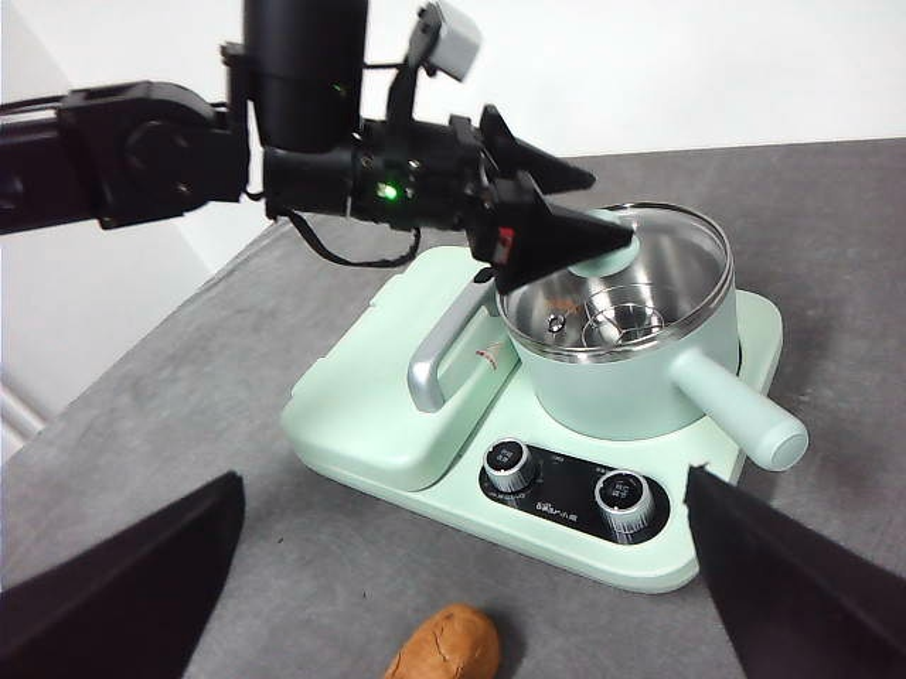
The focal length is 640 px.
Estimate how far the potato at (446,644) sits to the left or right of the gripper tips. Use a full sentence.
The left-right offset of the potato at (446,644) with respect to the end effector is 0.011 m left.
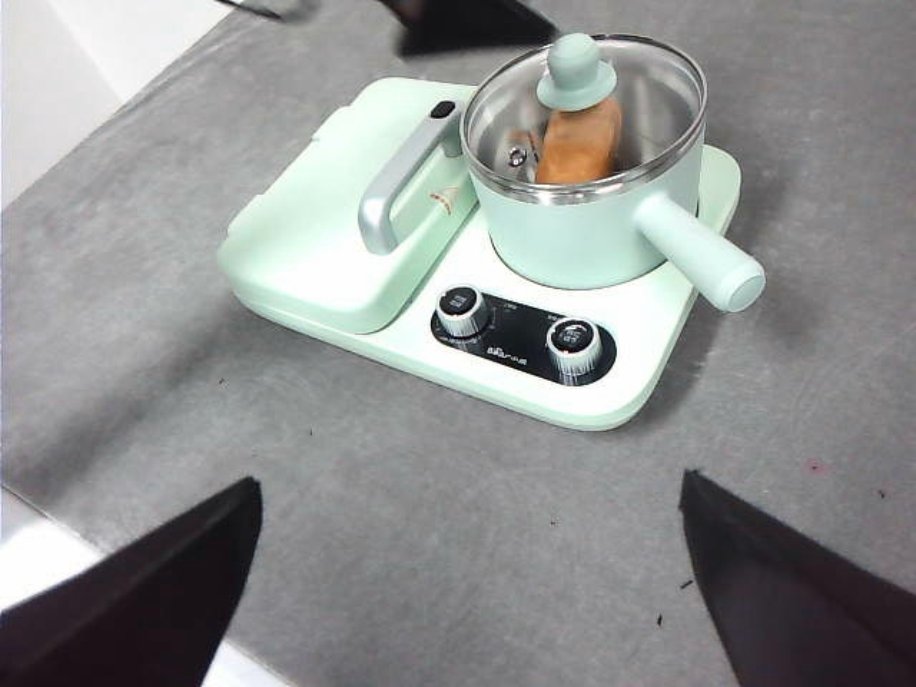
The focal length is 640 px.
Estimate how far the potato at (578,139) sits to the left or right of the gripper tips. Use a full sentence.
The left-right offset of the potato at (578,139) with respect to the end effector is 0.069 m right.
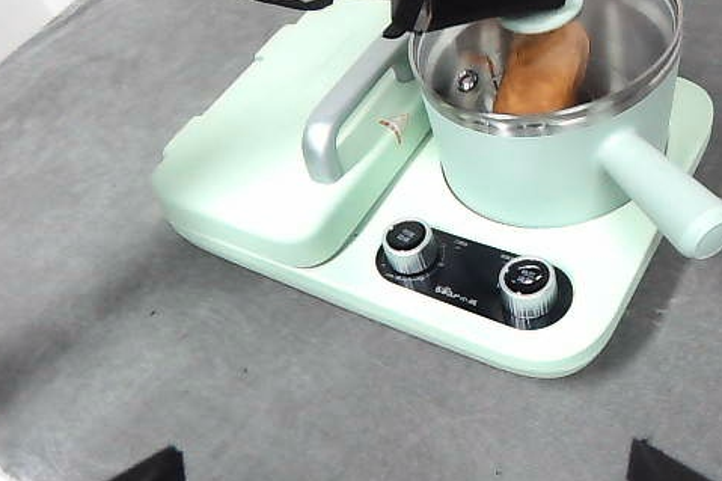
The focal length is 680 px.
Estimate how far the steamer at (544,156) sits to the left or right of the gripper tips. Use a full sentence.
The left-right offset of the steamer at (544,156) with respect to the end effector is 0.078 m right.
